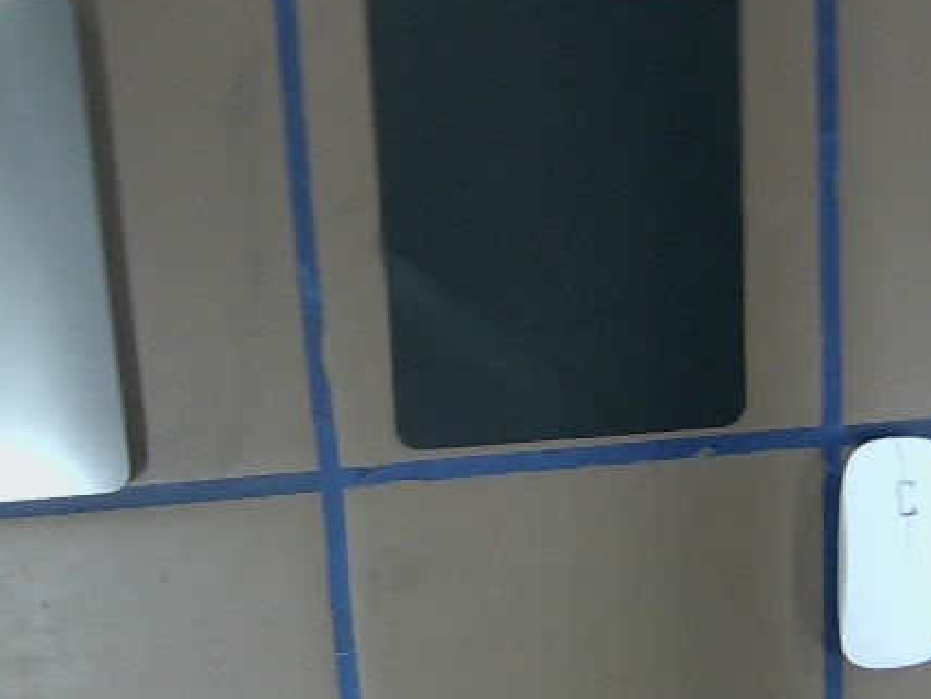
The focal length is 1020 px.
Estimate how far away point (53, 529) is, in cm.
47.3
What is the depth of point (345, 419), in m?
0.471
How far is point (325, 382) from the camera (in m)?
0.467
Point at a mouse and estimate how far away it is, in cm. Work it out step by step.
Pixel: (899, 551)
Edges: (903, 437), (903, 667)
Span in the image = 667 - 437 = 230 px
Real span ~ 11.4 cm
Depth = focal length * real span / span in the image = 1020 * 11.4 / 230 = 50.6 cm
